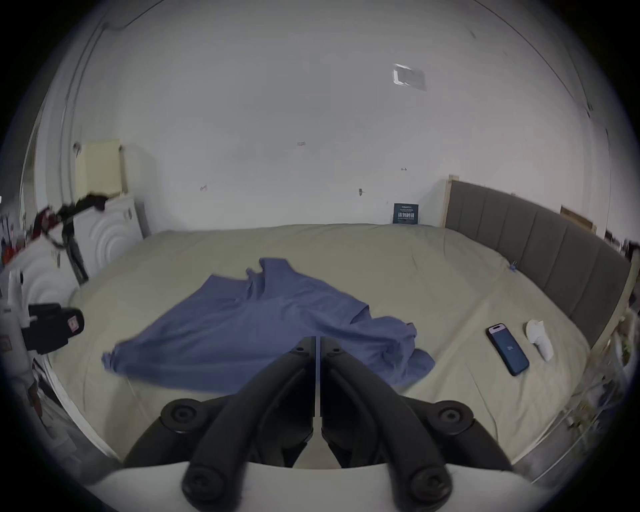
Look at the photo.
Depth estimate for point [185, 198], please. No need to be exact. Looks like 103cm.
From this vantage point, how far off is point [285, 207]? No need to be exact. 109cm from the camera.
Does the camera see point [340, 332] from a shorter distance than point [254, 250]? Yes.
Which is further into the scene, point [377, 390] or point [442, 390]? The farther one is point [442, 390].
What depth does the camera see point [304, 246] at? No need to be exact. I'd say 77cm.
